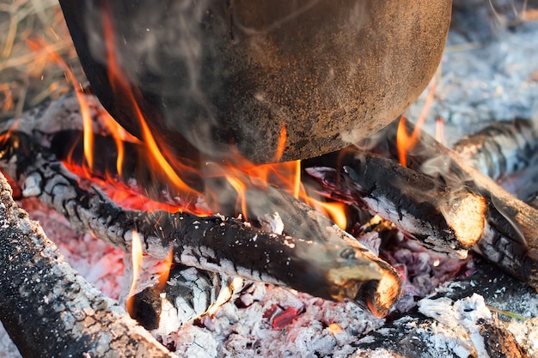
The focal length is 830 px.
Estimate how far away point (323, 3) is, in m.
0.465
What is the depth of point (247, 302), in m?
0.602
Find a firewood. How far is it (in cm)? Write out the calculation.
Location: (411, 202)
Endpoints: (306, 169), (481, 233)
Apparent size = sqrt((481 - 306)**2 + (233 - 169)**2) = 186 px
True size ~ 13.0 cm
Distance = focal length * true size / apparent size = 830 * 13.0 / 186 = 58.0 cm
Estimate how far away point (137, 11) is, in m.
0.470
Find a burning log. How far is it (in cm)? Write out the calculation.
Location: (461, 178)
Endpoints: (382, 135), (537, 253)
Apparent size = sqrt((537 - 382)**2 + (253 - 135)**2) = 195 px
True size ~ 14.0 cm
Distance = focal length * true size / apparent size = 830 * 14.0 / 195 = 59.6 cm
